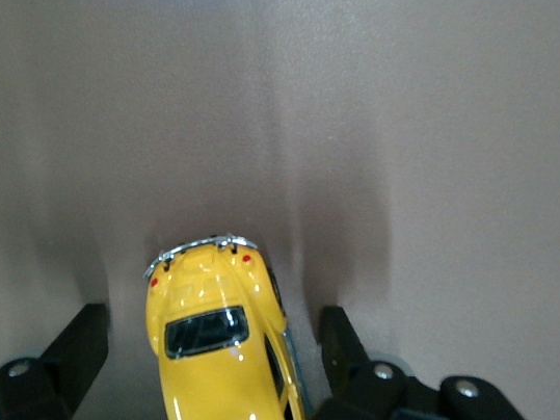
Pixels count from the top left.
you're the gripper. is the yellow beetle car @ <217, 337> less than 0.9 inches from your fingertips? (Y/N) N
